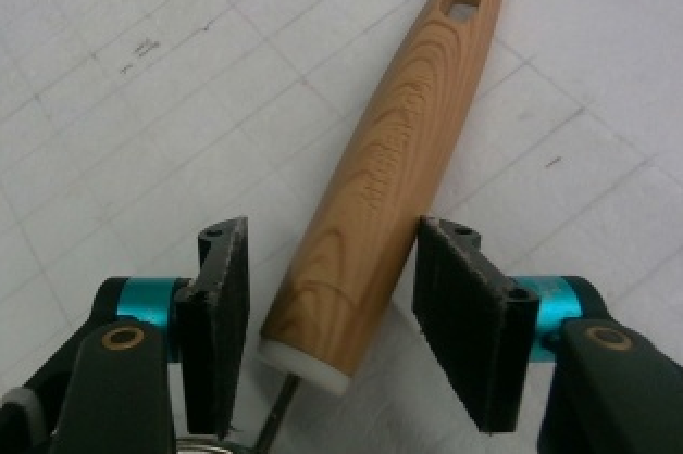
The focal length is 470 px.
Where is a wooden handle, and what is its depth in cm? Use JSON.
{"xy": [390, 183], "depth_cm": 10.0}
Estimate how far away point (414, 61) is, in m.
0.114
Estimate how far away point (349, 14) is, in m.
0.145
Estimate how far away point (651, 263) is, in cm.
10.6
